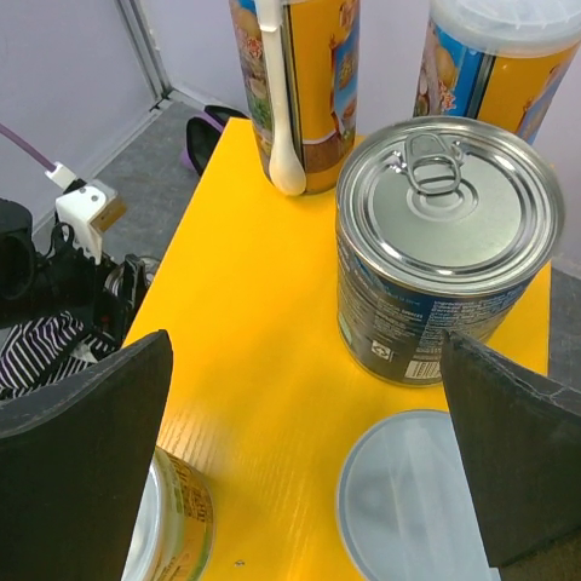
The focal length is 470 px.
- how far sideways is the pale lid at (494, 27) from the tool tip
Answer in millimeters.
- right 71 millimeters
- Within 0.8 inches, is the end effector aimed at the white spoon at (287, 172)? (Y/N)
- N
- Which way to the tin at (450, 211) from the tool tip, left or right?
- right
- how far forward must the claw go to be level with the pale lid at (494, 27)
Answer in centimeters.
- 11 centimeters
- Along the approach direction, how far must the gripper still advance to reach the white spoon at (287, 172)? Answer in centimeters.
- 16 centimeters
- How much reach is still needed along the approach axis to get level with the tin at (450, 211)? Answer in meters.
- 0.06 meters
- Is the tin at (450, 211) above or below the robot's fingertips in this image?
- above
